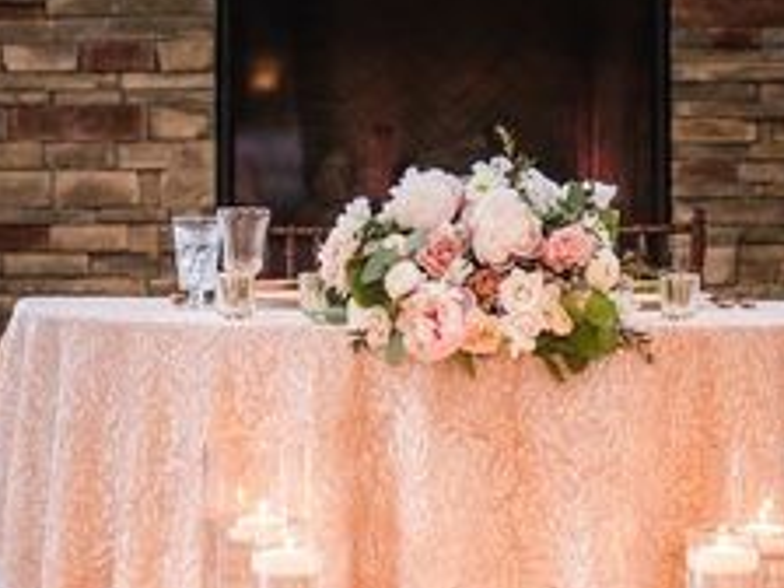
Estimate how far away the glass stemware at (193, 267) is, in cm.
371.7
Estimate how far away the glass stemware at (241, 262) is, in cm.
351.6
